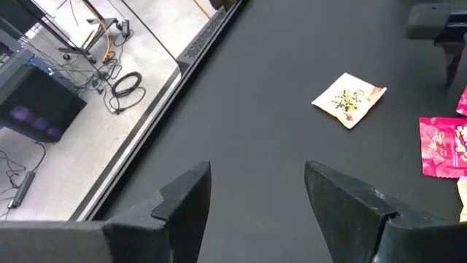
Is the red packet at [443, 131] within a 600 mm straight-line reach from the fingertips of the gripper? True or false? True
Is moving the gripper left a move toward the yellow packet at [351, 96]? True or false? False
